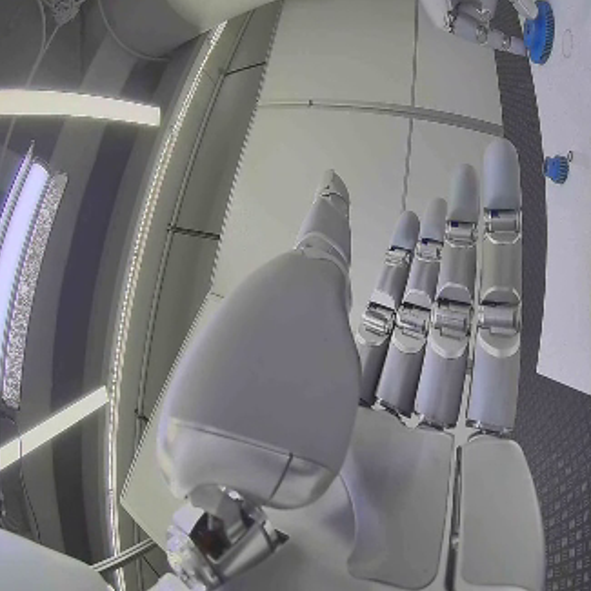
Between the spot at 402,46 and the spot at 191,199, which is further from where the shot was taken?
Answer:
The spot at 191,199.
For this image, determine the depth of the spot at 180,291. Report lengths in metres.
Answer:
1.75 m.
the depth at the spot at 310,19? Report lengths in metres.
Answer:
1.07 m.
